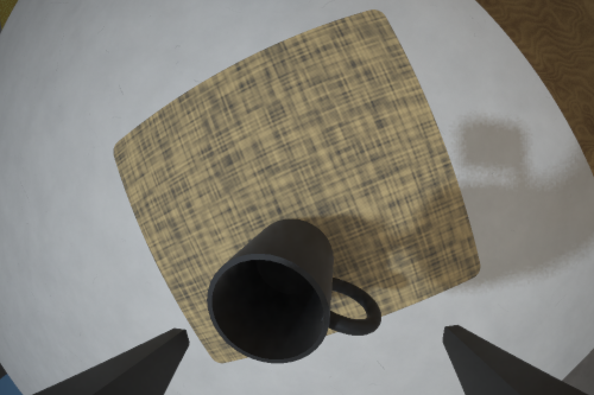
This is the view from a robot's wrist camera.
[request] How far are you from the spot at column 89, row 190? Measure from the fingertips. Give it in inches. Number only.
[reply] 11.4
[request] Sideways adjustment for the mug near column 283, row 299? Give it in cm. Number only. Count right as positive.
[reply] -3.1
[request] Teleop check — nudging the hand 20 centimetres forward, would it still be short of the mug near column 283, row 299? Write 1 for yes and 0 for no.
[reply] 0
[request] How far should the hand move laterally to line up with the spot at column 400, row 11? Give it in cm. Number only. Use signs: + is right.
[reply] 6.5
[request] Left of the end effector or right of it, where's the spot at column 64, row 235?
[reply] left
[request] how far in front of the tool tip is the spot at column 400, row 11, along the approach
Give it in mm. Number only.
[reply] 122
